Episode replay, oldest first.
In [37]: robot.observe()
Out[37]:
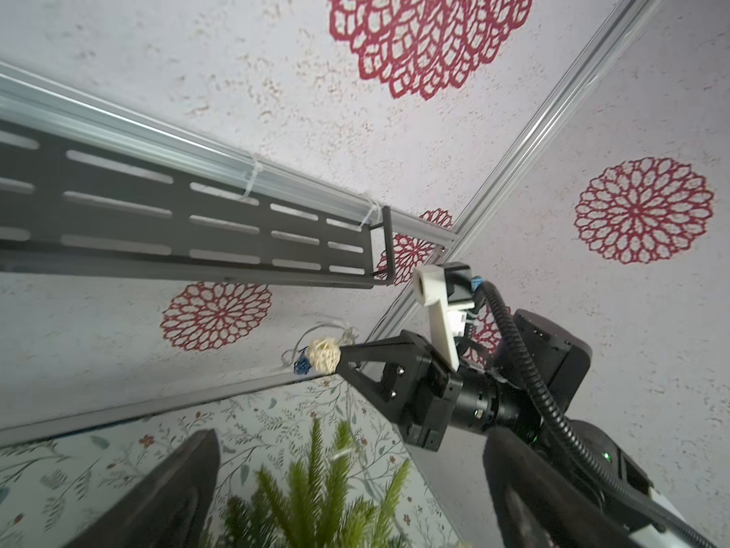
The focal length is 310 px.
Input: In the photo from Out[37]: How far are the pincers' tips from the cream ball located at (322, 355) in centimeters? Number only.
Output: 17.1
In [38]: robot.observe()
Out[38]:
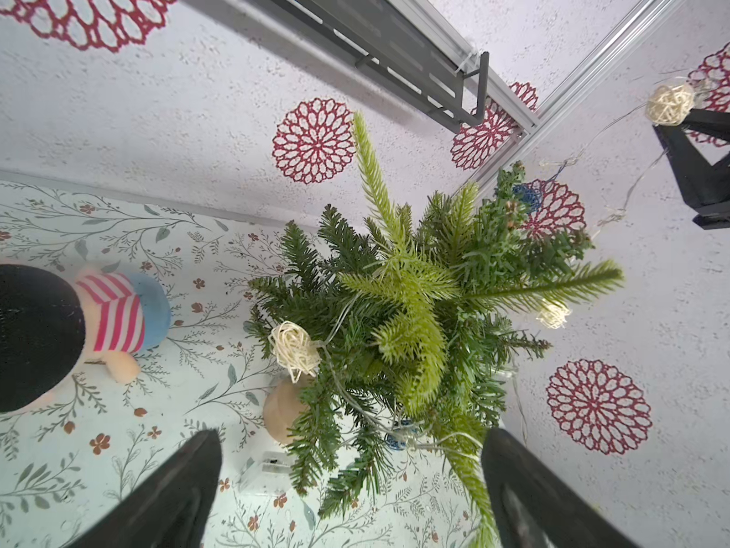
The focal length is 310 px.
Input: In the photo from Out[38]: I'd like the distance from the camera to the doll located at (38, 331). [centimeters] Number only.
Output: 25.4
